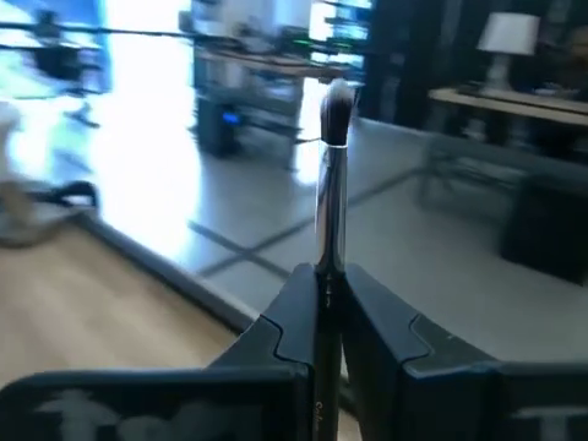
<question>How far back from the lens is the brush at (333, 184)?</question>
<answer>That's 3.8 inches.</answer>
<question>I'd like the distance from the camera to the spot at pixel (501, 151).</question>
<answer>It's about 93.7 inches away.</answer>
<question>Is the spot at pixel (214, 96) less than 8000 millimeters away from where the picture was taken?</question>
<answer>yes</answer>
